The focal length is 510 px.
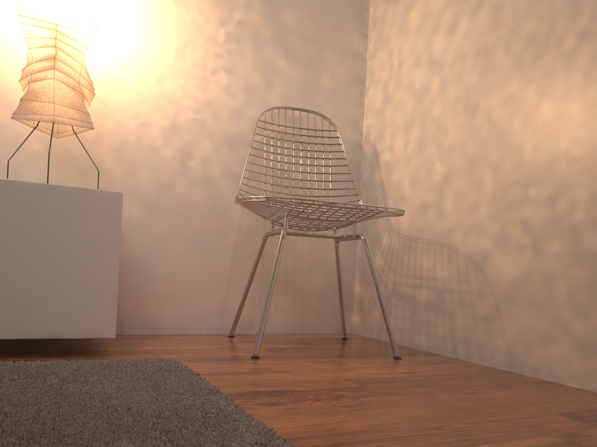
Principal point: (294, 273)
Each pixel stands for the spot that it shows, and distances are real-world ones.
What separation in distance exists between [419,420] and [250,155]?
126 centimetres

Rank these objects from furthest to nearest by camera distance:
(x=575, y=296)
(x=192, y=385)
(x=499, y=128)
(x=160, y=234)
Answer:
(x=160, y=234), (x=499, y=128), (x=575, y=296), (x=192, y=385)

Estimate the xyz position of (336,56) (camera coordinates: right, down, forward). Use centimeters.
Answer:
(18, -91, 216)

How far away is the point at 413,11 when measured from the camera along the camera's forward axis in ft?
6.41

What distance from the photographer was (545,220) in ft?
4.58

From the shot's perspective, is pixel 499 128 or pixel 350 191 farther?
pixel 350 191

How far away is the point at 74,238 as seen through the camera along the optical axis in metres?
1.32

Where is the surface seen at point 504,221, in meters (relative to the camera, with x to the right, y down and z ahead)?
(0.62, -0.15, 1.52)

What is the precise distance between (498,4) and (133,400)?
1.55 m

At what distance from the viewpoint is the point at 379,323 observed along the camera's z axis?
206 centimetres

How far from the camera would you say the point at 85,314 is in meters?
1.33

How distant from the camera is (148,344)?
64.0 inches

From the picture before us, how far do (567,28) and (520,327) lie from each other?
81 cm

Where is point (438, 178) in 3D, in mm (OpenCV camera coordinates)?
(500, -330, 1786)

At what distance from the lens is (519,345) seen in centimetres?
145

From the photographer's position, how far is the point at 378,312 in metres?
2.07

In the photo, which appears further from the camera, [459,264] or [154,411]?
[459,264]

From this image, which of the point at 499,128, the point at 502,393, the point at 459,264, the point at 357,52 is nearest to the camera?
the point at 502,393

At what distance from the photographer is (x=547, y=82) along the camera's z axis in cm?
141

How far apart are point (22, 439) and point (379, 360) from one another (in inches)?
42.5

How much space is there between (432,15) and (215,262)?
1201 millimetres

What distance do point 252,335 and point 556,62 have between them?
1.33 meters

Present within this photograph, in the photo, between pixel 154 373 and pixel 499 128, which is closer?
pixel 154 373
